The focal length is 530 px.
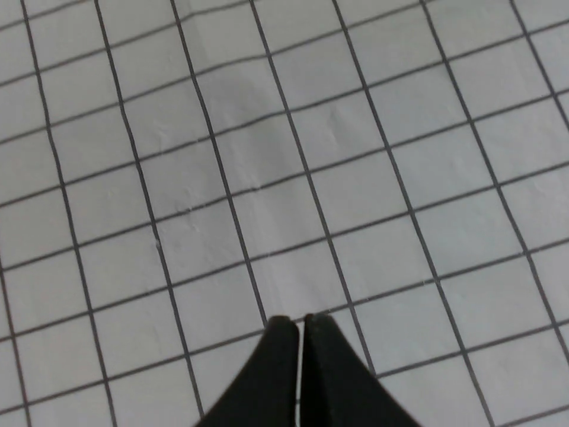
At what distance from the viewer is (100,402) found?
0.292 meters

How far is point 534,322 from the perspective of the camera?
27.1 centimetres

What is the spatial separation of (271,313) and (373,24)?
6.96 inches

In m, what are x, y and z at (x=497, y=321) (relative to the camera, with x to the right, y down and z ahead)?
(0.109, 0.055, 0.273)

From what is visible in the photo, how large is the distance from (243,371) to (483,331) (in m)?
0.216

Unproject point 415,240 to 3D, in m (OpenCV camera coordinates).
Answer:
(0.070, 0.014, 0.285)

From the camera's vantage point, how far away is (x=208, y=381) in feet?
0.941

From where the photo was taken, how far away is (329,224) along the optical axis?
0.293 meters

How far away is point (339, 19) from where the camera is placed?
0.319m

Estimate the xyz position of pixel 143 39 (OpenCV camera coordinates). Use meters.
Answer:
(-0.087, -0.107, 0.333)

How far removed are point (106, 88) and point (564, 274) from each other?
0.915 feet

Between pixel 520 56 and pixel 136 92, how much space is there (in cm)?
22.3

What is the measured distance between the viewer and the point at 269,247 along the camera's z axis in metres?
0.295

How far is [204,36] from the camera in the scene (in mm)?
328

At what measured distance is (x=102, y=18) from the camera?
1.118 ft

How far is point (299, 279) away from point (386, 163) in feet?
0.261

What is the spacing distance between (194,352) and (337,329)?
200 mm

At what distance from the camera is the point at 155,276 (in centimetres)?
30.0
